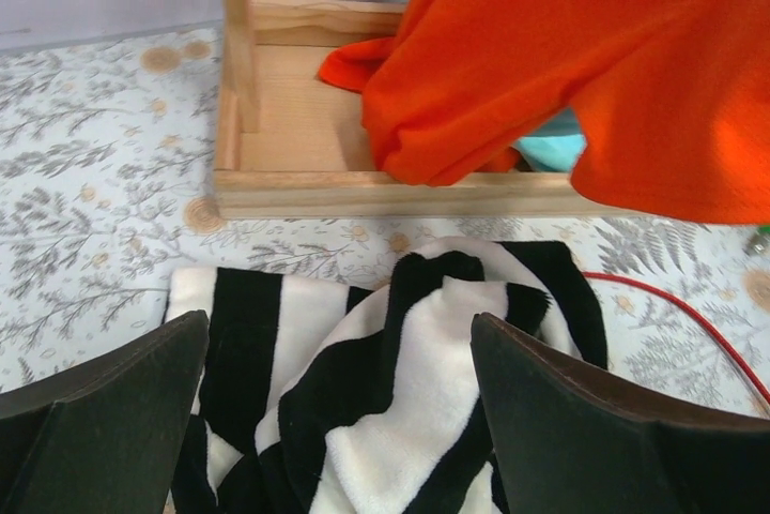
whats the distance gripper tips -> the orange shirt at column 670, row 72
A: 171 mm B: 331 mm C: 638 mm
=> A: 171 mm
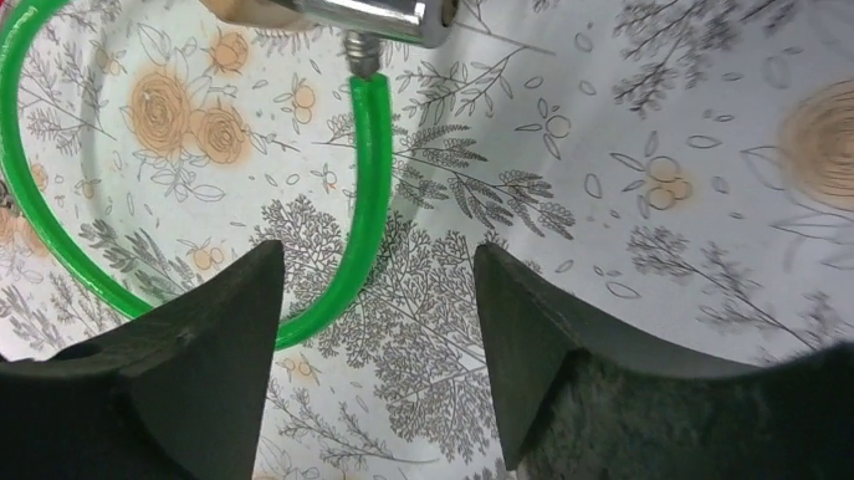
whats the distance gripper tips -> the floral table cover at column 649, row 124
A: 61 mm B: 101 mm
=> B: 101 mm
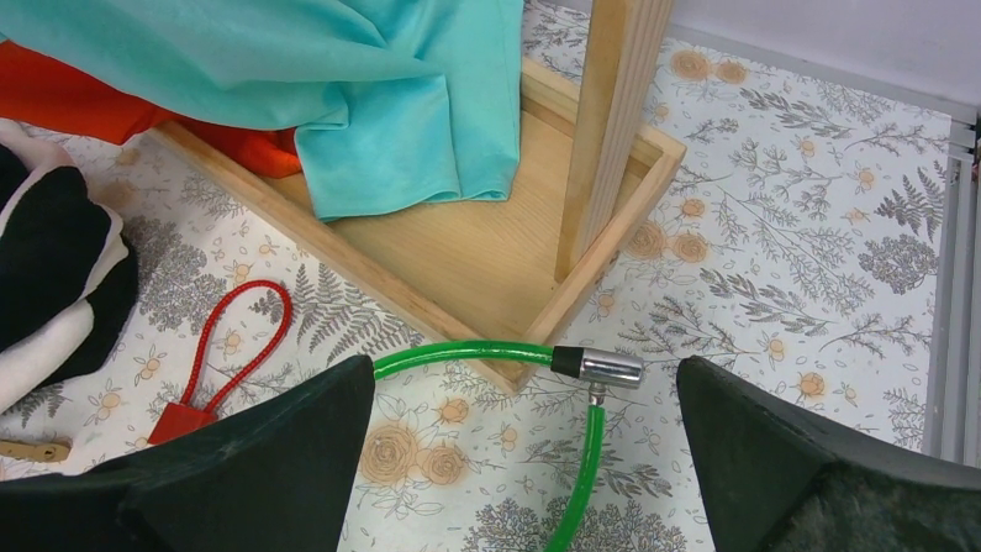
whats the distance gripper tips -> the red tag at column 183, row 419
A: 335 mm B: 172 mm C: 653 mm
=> A: 335 mm
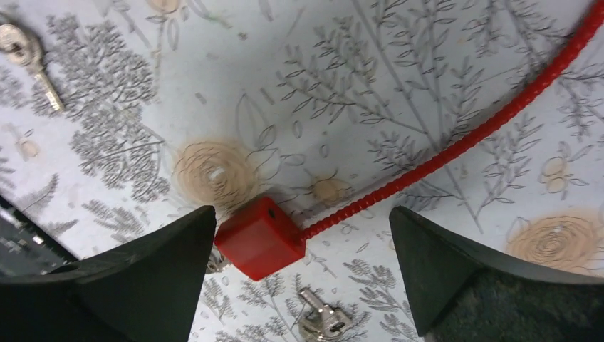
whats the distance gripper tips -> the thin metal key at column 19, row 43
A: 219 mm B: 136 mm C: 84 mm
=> B: 136 mm
